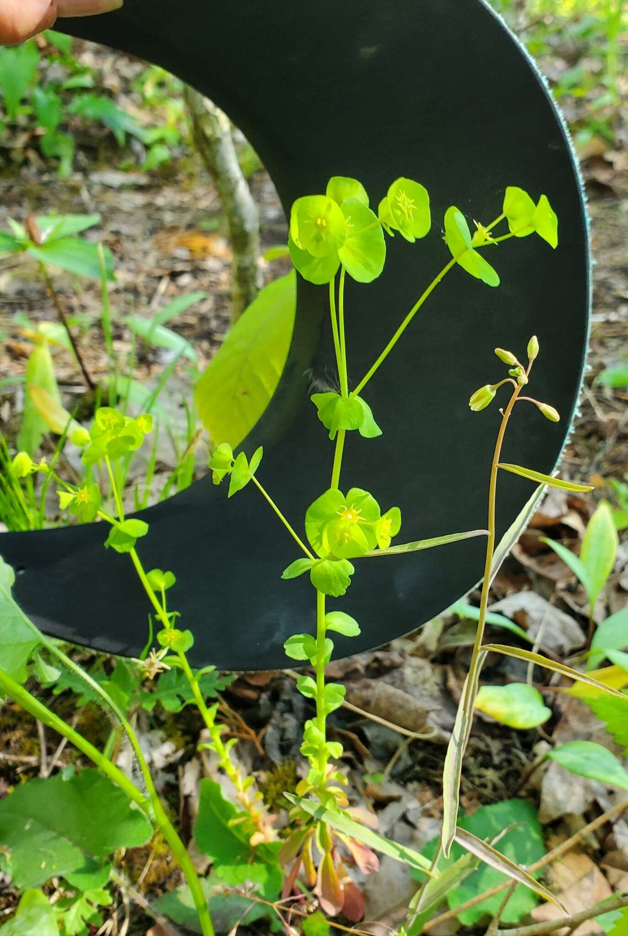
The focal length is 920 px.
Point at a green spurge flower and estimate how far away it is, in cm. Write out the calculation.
Position in the image: (336, 234)
Edge pixels: (329, 180), (356, 281)
Size in the image = sqrt((356 - 329)^2 + (281 - 180)^2) = 105 px
True size ≈ 2.4 cm
Depth = focal length * true size / size in the image = 920 * 2.4 / 105 = 21.0 cm
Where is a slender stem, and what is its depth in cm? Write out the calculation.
Position in the image: (402, 327)
Edge pixels: (352, 396), (453, 257)
Size in the image = sqrt((453 - 352)^2 + (396 - 257)^2) = 172 px
True size ≈ 3.9 cm
Depth = focal length * true size / size in the image = 920 * 3.9 / 172 = 20.9 cm
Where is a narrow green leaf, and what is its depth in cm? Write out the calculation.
Position in the image: (361, 834)
Edge pixels: (284, 793), (430, 871)
Size in the image = sqrt((430 - 284)^2 + (871 - 793)^2) = 166 px
True size ≈ 4.6 cm
Depth = focal length * true size / size in the image = 920 * 4.6 / 166 = 25.5 cm
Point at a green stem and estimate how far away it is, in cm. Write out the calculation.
Position in the image: (319, 676)
Edge pixels: (319, 592), (321, 786)
Size in the image = sqrt((321 - 319)^2 + (786 - 592)^2) = 194 px
True size ≈ 5.3 cm
Depth = focal length * true size / size in the image = 920 * 5.3 / 194 = 25.1 cm
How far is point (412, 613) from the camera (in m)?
0.33
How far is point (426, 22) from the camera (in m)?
0.29
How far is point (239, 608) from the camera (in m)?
0.35
